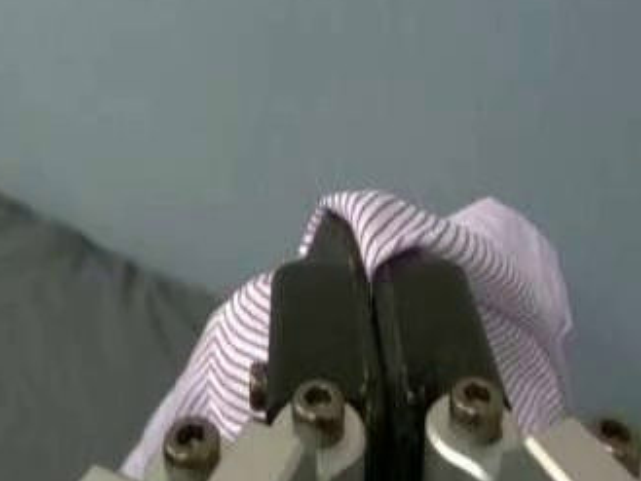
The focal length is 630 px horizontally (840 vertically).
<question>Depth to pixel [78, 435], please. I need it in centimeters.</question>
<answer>58.7cm.</answer>
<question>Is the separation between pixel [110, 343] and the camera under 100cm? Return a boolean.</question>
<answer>True</answer>
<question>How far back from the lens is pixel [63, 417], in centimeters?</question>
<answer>60.3cm.</answer>
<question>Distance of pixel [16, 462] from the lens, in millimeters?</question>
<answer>567mm.</answer>
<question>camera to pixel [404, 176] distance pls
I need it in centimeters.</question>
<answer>54.3cm.</answer>
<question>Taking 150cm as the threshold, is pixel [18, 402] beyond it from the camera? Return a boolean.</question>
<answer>False</answer>
